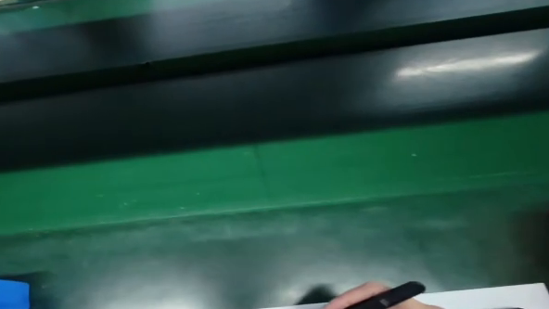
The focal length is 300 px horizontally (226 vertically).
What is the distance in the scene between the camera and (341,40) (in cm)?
65.7

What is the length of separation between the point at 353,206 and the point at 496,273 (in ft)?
0.43

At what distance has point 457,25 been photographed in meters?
0.83

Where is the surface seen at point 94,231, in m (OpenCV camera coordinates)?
(-0.185, 0.101, 0.263)

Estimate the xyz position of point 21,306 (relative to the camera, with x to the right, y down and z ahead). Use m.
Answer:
(-0.219, 0.174, 0.183)

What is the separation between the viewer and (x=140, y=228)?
273 mm

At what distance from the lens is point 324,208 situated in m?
0.32

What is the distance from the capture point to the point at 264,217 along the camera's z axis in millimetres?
303

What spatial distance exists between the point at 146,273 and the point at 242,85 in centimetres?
42.6

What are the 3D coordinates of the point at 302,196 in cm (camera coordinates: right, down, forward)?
(2.9, 5.8, 32.8)

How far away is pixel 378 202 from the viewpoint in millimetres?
334

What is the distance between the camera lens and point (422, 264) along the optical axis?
0.952 ft

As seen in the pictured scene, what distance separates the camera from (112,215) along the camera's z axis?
28.0 cm

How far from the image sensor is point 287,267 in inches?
10.45
